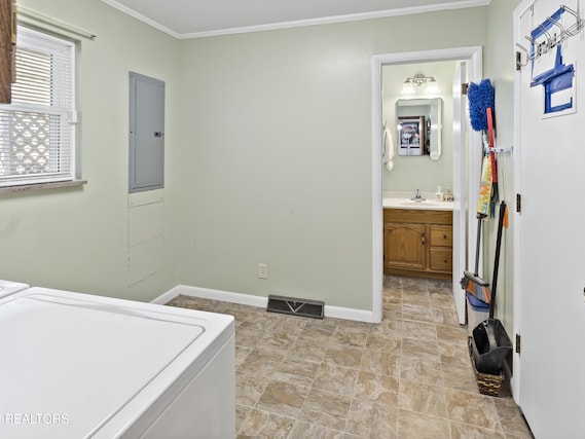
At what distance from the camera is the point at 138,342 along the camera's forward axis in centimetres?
93

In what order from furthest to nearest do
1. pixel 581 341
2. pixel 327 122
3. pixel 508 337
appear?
1. pixel 327 122
2. pixel 508 337
3. pixel 581 341

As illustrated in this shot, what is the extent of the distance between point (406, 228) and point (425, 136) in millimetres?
1222

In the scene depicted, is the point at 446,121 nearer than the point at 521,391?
No

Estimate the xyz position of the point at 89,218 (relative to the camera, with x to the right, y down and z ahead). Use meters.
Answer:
(-1.43, -0.01, 2.71)

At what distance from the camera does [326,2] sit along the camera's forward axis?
9.00 feet

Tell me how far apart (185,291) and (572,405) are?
315cm

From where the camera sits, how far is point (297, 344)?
2.74 metres

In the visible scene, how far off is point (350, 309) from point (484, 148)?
163 centimetres

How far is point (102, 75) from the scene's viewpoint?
2720 millimetres

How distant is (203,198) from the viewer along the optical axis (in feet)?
11.7

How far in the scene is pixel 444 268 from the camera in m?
4.04

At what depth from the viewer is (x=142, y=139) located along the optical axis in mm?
3134

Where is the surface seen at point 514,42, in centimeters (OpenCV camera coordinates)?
(114, -91, 190)

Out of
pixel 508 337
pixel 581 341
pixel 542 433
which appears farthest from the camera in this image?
pixel 508 337

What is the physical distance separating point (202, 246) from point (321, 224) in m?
1.20

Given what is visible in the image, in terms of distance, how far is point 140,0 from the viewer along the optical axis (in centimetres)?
276

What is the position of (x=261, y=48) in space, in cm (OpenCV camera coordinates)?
(-26, -147, 325)

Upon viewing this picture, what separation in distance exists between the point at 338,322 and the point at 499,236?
4.85 ft

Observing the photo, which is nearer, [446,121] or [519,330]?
[519,330]

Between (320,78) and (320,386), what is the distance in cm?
231

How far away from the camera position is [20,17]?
2139 mm

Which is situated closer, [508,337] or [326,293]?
[508,337]
